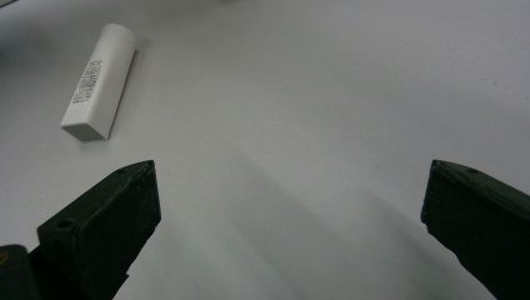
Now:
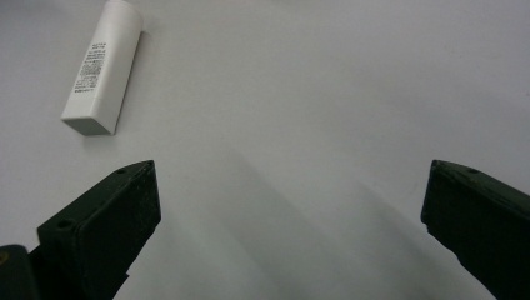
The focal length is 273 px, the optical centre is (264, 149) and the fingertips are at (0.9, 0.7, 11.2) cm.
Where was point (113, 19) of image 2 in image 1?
[108, 40]
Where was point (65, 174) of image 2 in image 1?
[64, 175]
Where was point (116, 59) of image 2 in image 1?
[110, 73]
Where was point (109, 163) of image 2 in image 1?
[104, 165]
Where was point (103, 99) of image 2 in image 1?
[96, 107]
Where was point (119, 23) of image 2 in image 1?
[113, 43]
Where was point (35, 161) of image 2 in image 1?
[38, 166]
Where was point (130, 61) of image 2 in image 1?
[124, 75]
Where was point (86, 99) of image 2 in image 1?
[82, 108]
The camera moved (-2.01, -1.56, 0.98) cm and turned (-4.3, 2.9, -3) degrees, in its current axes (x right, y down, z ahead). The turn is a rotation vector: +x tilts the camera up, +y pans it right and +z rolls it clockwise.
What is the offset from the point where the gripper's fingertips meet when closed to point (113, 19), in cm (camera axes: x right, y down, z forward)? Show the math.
Match in image 1: (108, 40)
Lens distortion: small
Without the rotation = (108, 40) rotated by (4.3, -2.9, 3) degrees = (90, 2)
Disparity in x = 90 - 113 = -23 px
Pixels from centre = 90 - 264 = -174 px
Depth = (focal length · move right - pixels from centre · move ahead) / disparity = (273 · (-2.01) - (-174) · 0.98) / (-23) = (-548.73 - (-170.52)) / (-23) = -378.21 / (-23) = 16.4 cm
Right of the camera ≈ -9.2 cm
Down from the camera ≈ -7.9 cm
Offset = (right, down, depth) - fingertips = (-9.2, -7.9, 16.4) - (0.9, 0.7, 11.2) = (-10.1, -8.6, 5.2) cm
Would closing now pinch that exact spot? no
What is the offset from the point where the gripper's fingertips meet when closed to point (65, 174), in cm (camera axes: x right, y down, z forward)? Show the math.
Match in image 1: (64, 175)
Lens distortion: small
Without the rotation = (64, 175) rotated by (4.3, -2.9, 3) degrees = (42, 144)
Disparity in y = 144 - 174 = -30 px
Pixels from centre = 144 - 149 = -5 px
Depth = (focal length · move down - pixels from centre · move ahead) / disparity = (273 · (-1.56) - (-5) · 0.98) / (-30) = (-425.88 - (-4.9)) / (-30) = -420.98 / (-30) = 14.0 cm
Right of the camera = (x - centre x) · depth / focal length = (65 - 264) · 14.0 / 273 = -10.2 cm
Down from the camera = (y - centre y) · depth / focal length = (174 - 149) · 14.0 / 273 = 1.3 cm
Offset = (right, down, depth) - fingertips = (-10.2, 1.3, 14.0) - (0.9, 0.7, 11.2) = (-11.1, 0.6, 2.8) cm
Would closing now pinch that exact spot? no
